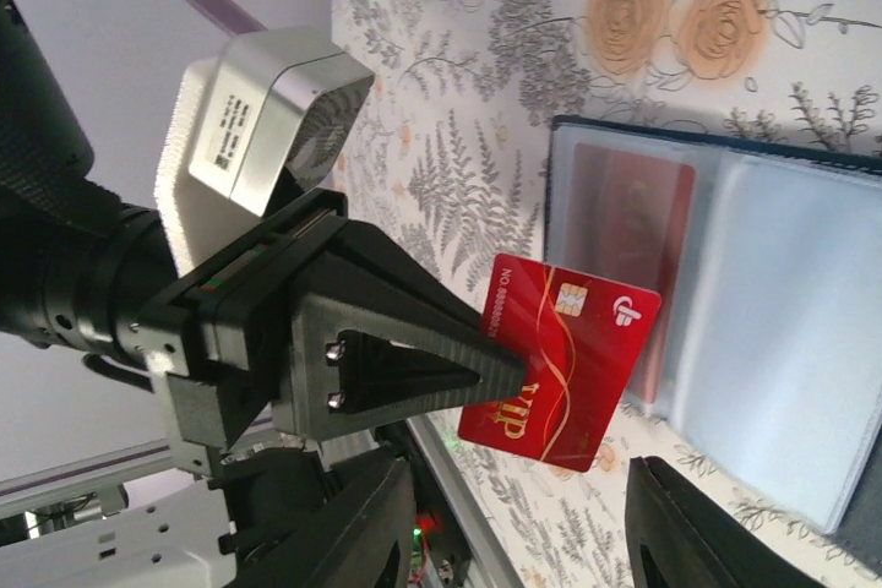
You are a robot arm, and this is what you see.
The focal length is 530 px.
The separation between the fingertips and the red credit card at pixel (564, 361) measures eighty-eight millimetres.
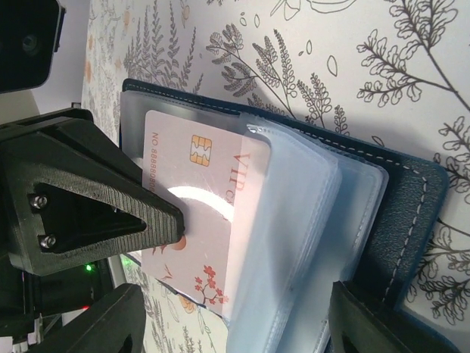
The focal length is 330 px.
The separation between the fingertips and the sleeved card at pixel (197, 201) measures fifty-two millimetres.
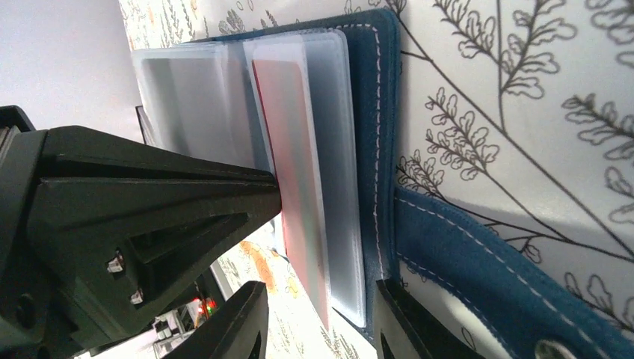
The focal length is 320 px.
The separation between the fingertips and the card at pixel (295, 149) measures forty-six millimetres.
